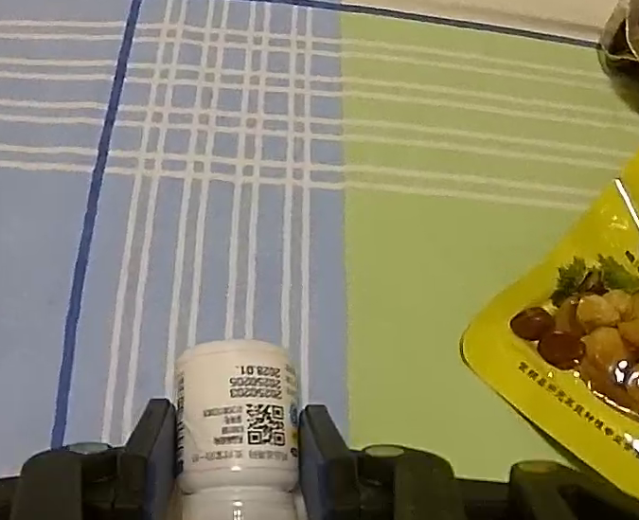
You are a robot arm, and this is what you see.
Prompt: Estimate the distance from the camera to the small white plastic bottle at pixel (236, 454). Round it. Reply in plain English.
Response: Depth: 5 in.

Prompt: Which is closer to where the photo was taken from, pixel (41, 115) or pixel (70, 438)? Reply in plain English.
Response: pixel (70, 438)

Prompt: I'd like to know the distance between pixel (325, 335) and the small white plastic bottle at pixel (236, 454). Round it. Reply in plain English.
Response: roughly 2 in

Prompt: I'd like the distance from the camera to pixel (325, 335). Round it. Reply in plain English.
Response: Close to 7 in.

Prompt: From the camera's point of view, which is nearer: pixel (565, 349) or pixel (280, 89)? Reply in plain English.
Response: Pixel (565, 349) is closer to the camera.

